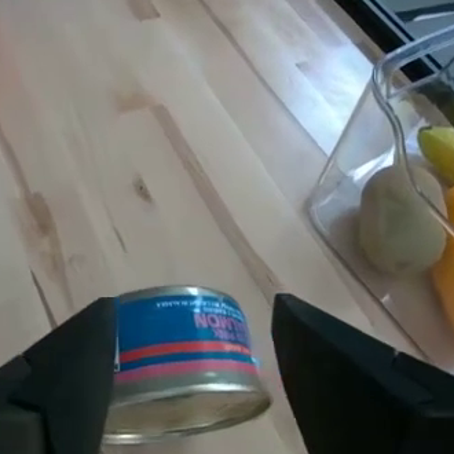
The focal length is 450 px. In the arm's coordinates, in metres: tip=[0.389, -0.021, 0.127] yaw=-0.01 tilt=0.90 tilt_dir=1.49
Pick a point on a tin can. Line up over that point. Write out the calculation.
Tin can: at (185, 365)
Spot straight below the gripper: (178, 377)
Error right in the picture ≈ 0.002 m
Error up in the picture ≈ 0.004 m
Picture right, in the arm's axes = (cos(yaw), sin(yaw)) = (cos(-0.01), sin(-0.01)) = (1.000, -0.010)
Picture up, in the arm's axes = (-sin(yaw), cos(yaw)) = (0.010, 1.000)
Move = error right × picture right + error up × picture up = 0.002 × (1.000, -0.010) + 0.004 × (0.010, 1.000) = (0.002, 0.004) m
New position = tip + move = (0.389, -0.021) + (0.002, 0.004) = (0.391, -0.017) m
Length of the move = √(0.002² + 0.004²) = 0.004 m
Lined up to begin with (within 0.02 m)? 0.004 < 0.02, so yes
